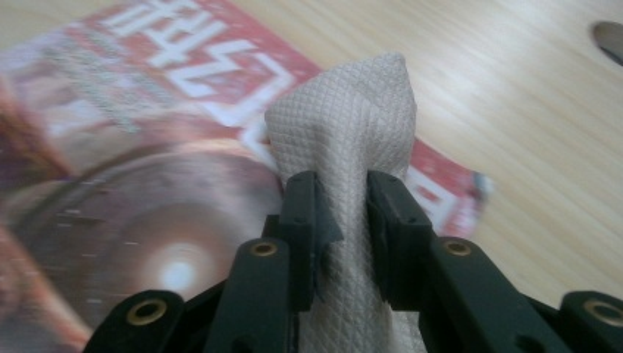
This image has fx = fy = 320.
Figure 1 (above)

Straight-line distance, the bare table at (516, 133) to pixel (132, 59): 18 cm.
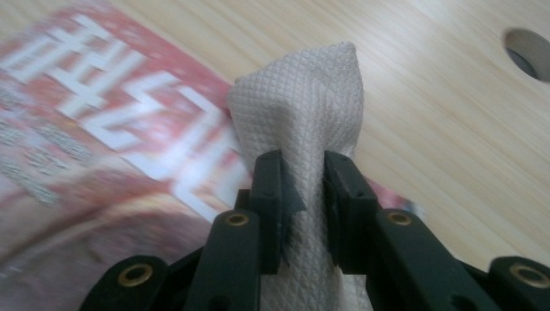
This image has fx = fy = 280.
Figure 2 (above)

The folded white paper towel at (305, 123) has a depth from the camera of 9 cm.
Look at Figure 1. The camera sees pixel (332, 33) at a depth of 17 cm.
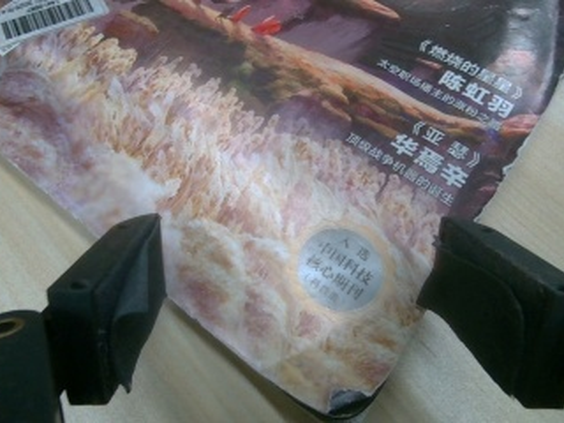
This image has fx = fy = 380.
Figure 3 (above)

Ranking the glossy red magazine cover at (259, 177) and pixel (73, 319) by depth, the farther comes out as the glossy red magazine cover at (259, 177).
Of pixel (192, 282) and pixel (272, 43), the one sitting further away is pixel (272, 43).
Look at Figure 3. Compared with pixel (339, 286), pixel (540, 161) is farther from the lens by 4 cm.
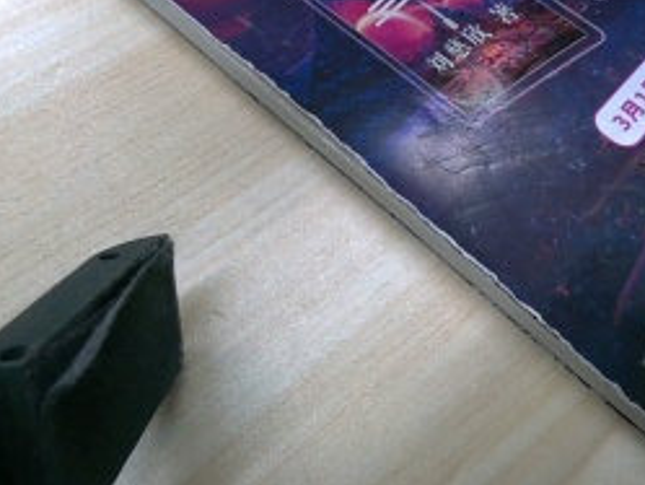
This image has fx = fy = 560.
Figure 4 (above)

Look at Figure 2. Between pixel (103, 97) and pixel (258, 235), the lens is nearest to pixel (258, 235).
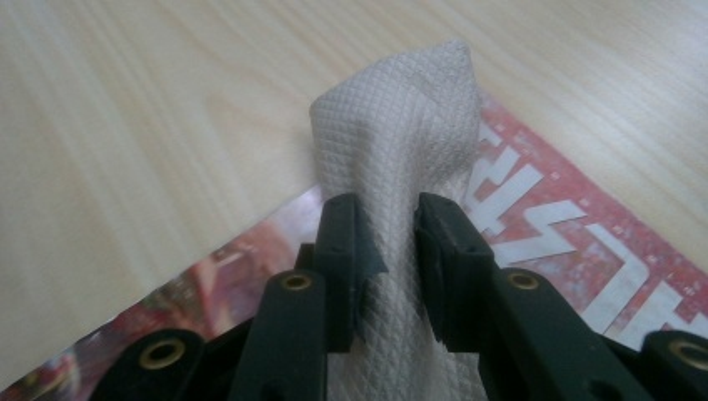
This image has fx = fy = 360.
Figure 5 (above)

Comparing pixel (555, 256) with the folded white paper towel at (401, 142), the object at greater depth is pixel (555, 256).
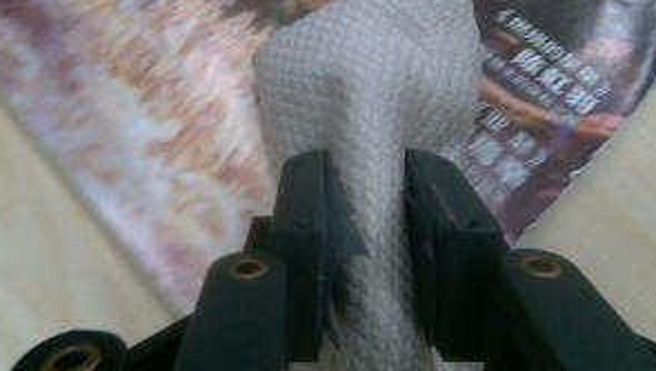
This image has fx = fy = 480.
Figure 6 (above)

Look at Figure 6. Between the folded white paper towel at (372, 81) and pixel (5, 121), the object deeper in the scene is pixel (5, 121).
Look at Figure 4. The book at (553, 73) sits 12 cm from the camera.
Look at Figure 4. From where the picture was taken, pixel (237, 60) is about 12 cm away.
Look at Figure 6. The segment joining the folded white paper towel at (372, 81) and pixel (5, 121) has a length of 10 cm.
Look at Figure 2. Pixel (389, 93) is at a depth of 16 cm.
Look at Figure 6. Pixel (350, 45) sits 10 cm from the camera.
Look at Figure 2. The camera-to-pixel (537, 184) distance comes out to 15 cm.
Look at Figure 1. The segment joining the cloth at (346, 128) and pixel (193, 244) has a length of 6 cm.
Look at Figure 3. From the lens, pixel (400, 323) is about 9 cm away.
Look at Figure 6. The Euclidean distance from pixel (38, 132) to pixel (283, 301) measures 9 cm.
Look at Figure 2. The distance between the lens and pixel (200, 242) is 10 cm.
